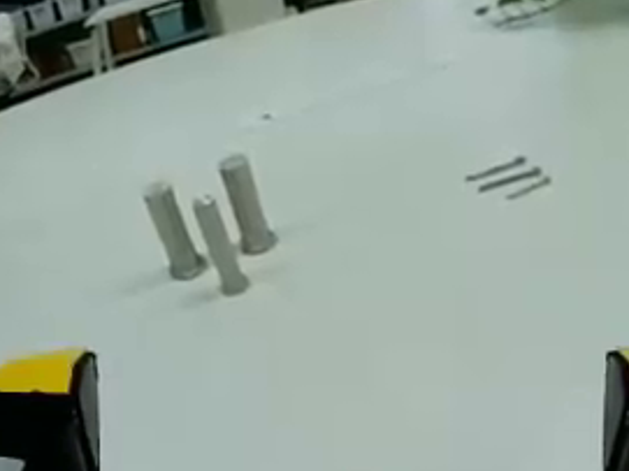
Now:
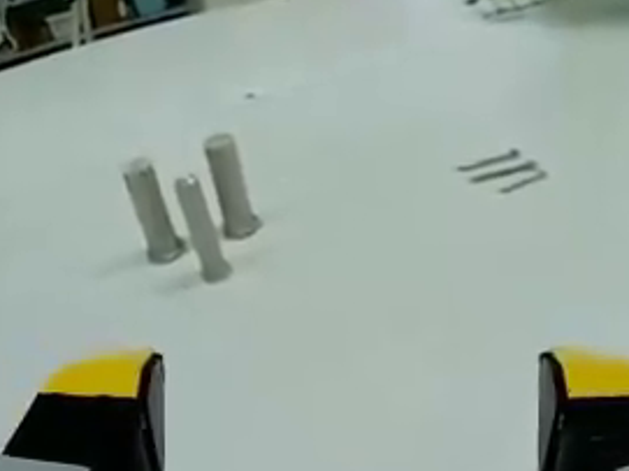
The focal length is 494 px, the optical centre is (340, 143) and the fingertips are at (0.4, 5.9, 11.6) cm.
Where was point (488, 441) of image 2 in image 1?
[503, 446]
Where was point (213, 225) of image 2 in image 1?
[231, 242]
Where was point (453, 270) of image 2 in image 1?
[462, 277]
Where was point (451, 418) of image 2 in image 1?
[465, 423]
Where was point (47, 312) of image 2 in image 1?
[75, 328]
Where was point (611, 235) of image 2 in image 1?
[616, 238]
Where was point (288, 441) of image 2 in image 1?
[303, 444]
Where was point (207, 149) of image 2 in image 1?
[222, 170]
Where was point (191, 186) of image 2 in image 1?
[208, 206]
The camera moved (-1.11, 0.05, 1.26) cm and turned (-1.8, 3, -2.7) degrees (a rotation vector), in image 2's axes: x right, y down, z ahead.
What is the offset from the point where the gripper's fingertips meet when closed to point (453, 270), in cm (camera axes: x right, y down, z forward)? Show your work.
Match in image 1: (462, 277)
Lens distortion: small
Without the rotation = (462, 277) rotated by (1.8, -3, 2.7) degrees = (428, 264)
Parallax in x = 428 - 453 = -25 px
Pixels from centre = 428 - 340 = 88 px
Depth = (focal length * move right - pixels from centre * move ahead) / parallax = (494 * (-1.11) - 88 * 1.26) / (-25) = (-548.34 - 110.88) / (-25) = -659.22 / (-25) = 26.4 cm
Right of the camera ≈ 6.3 cm
Down from the camera ≈ 7.1 cm
Offset = (right, down, depth) - fingertips = (6.3, 7.1, 26.4) - (0.4, 5.9, 11.6) = (5.9, 1.2, 14.8) cm
Between the fingers? no
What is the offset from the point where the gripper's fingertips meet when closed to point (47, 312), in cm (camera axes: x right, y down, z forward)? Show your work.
Match in image 1: (75, 328)
Lens distortion: too large to triangulate
Depth by eye ≈ 24.8 cm
Right of the camera ≈ -17.7 cm
Down from the camera ≈ 10.2 cm
Offset = (right, down, depth) - fingertips = (-17.7, 10.2, 24.8) - (0.4, 5.9, 11.6) = (-18.1, 4.3, 13.2) cm
Between the fingers? no
